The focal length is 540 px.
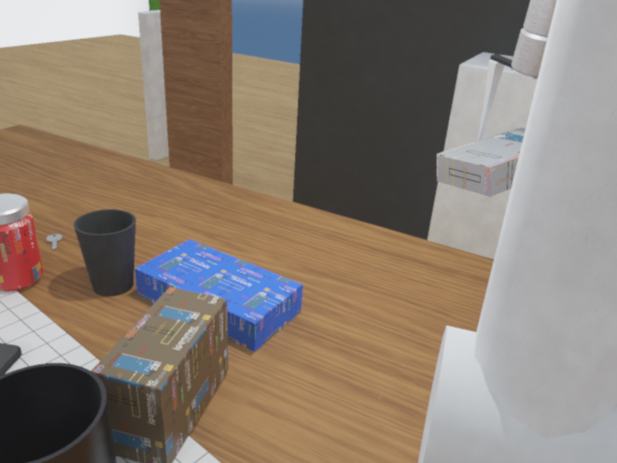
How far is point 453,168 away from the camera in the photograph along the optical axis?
28.32 inches

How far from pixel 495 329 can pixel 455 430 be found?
5.4cm

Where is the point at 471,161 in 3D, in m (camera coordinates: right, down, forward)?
(0.213, -0.092, 0.694)

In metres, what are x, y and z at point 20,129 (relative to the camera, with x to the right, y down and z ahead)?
(-0.608, -0.216, 1.141)

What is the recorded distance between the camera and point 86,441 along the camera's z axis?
34.0 centimetres

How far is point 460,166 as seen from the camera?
0.707 m

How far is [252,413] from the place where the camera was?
48.6cm

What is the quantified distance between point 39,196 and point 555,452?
2.724 ft

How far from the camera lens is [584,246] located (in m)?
0.218

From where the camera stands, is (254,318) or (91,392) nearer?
(91,392)

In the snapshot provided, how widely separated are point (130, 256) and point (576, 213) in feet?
1.689

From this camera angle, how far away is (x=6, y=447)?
1.305 feet

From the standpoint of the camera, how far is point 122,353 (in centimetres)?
41.8

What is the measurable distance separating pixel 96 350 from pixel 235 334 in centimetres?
14.0

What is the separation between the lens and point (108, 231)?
64.7 cm
